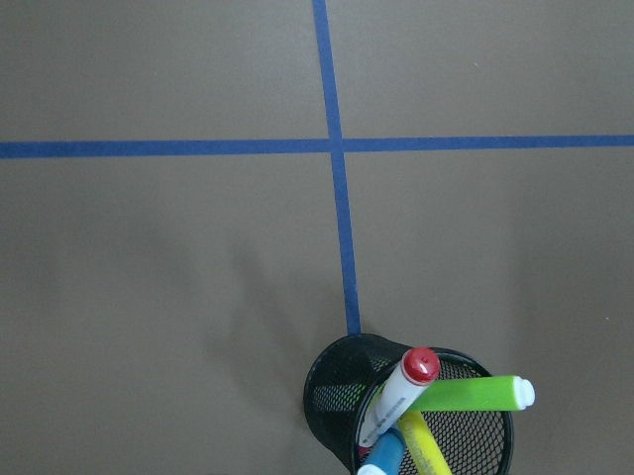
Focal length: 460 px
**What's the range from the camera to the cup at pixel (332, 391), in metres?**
Approx. 0.269 metres

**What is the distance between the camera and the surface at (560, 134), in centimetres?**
Approx. 38.6 centimetres

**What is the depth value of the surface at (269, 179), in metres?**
Approx. 0.309 metres

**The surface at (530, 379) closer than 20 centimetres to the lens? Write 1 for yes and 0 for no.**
0

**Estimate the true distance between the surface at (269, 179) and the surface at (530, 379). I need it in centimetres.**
Approx. 25.3 centimetres

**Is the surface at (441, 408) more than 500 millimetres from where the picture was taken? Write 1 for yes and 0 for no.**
0

